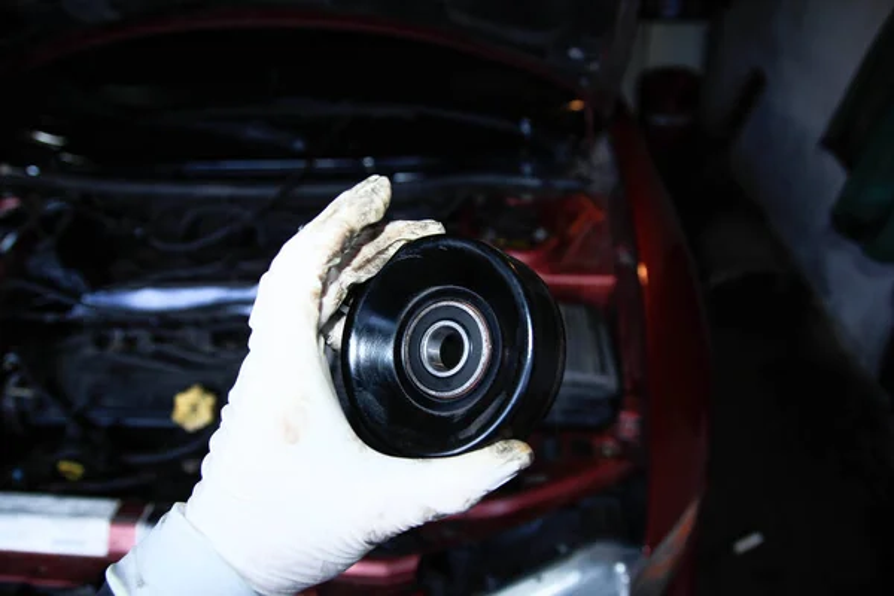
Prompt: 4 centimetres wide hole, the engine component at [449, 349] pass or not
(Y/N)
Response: N.

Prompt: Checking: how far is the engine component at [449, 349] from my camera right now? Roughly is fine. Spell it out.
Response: Thirty-four centimetres.

